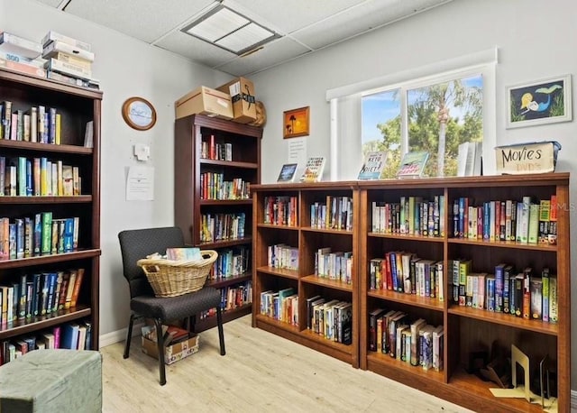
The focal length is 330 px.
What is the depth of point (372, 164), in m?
2.422
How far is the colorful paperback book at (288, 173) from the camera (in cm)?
303.7
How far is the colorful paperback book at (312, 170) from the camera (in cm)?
282.8
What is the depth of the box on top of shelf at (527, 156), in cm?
171.6
